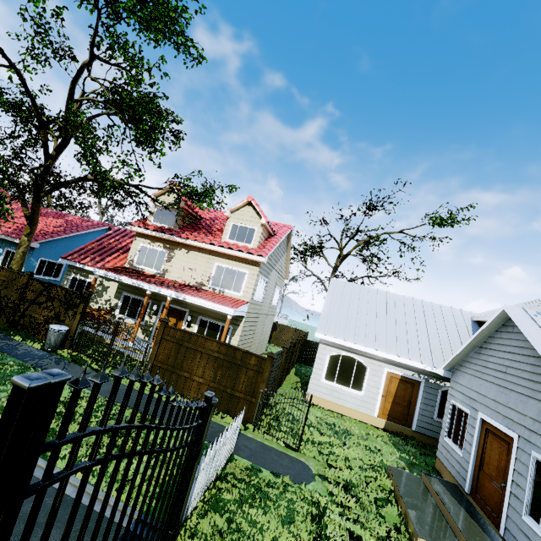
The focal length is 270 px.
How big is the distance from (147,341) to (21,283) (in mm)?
6143

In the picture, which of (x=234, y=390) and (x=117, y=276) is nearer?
(x=234, y=390)

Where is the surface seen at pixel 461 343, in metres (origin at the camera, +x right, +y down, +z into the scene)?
(9.19, 3.53, 13.05)

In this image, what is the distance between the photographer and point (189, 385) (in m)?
9.94

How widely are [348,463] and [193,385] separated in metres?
5.79

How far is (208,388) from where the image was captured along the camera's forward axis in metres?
9.79

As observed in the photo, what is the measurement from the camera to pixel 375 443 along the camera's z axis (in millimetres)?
10602

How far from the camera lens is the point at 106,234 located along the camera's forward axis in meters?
20.2

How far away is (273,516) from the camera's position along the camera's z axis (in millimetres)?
5598

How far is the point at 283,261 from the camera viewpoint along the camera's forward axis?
1989 cm

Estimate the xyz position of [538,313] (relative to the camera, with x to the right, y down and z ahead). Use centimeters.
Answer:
(735, 117, 741)

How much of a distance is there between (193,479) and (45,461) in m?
3.28

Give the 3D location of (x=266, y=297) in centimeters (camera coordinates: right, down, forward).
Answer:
(-25, 178, 1755)

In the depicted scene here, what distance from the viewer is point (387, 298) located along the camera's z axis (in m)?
15.4

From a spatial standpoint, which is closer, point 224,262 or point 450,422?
point 450,422

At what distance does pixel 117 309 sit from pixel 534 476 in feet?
57.7

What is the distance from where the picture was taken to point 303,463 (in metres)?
8.05

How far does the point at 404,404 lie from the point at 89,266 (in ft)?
63.0

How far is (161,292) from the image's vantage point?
13.0 m

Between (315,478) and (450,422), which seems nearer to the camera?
(315,478)

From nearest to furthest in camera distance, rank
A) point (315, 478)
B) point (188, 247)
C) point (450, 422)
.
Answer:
1. point (315, 478)
2. point (450, 422)
3. point (188, 247)

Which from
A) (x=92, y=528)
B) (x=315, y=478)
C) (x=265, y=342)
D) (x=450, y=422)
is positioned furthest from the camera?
(x=265, y=342)

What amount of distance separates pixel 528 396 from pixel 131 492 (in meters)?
8.43
